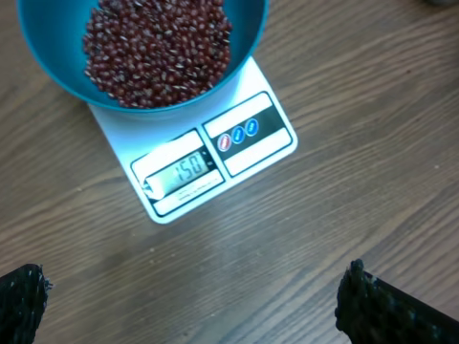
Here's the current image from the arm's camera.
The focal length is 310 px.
1. Should you shift left or right to be lined up with the blue bowl at pixel (54, 19)?
Left
2. From the wrist camera view, is the display at pixel (182, 172) on the gripper's left side?
Yes
3. Is the fingertip distance to the white scale at pixel (192, 151) shorter than 3 inches?
No
